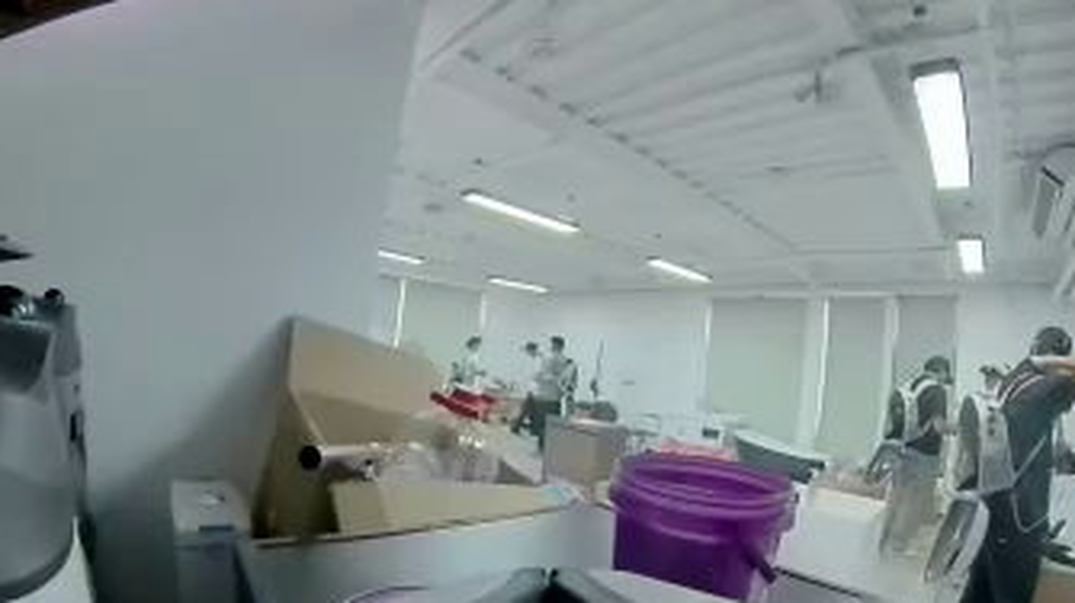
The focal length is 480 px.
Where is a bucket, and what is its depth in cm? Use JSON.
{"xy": [697, 514], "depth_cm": 34.2}
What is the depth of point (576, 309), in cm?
569.1
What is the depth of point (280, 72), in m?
1.205
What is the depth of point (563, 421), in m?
5.088
